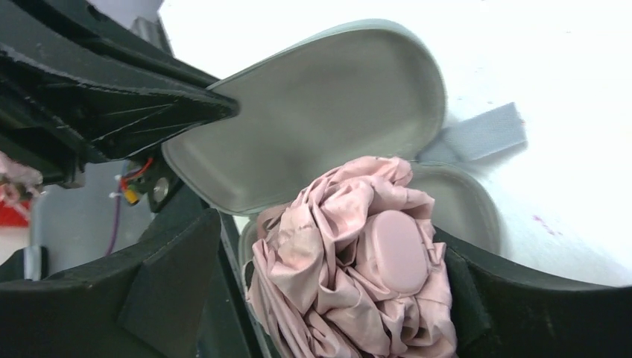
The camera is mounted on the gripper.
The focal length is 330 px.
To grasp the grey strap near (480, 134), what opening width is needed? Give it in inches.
0.9 inches
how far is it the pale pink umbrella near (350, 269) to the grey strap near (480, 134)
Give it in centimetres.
13.2 centimetres
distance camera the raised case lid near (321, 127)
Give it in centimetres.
20.2 centimetres
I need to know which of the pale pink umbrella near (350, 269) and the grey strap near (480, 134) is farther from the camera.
the grey strap
